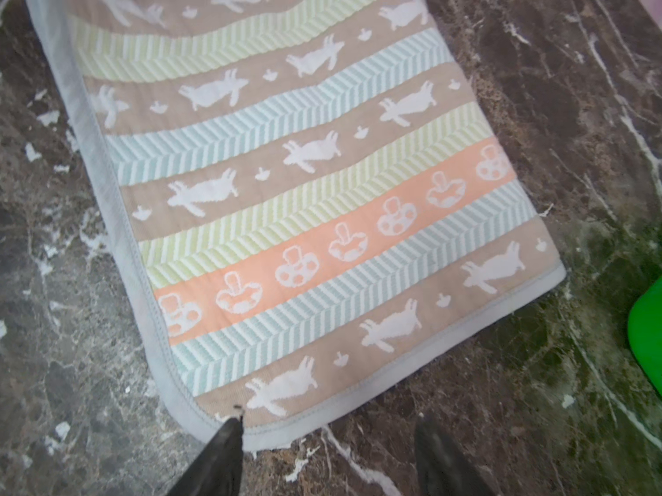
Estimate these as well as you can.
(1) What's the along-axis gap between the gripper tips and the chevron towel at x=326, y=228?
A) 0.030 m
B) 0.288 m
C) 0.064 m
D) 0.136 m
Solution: D) 0.136 m
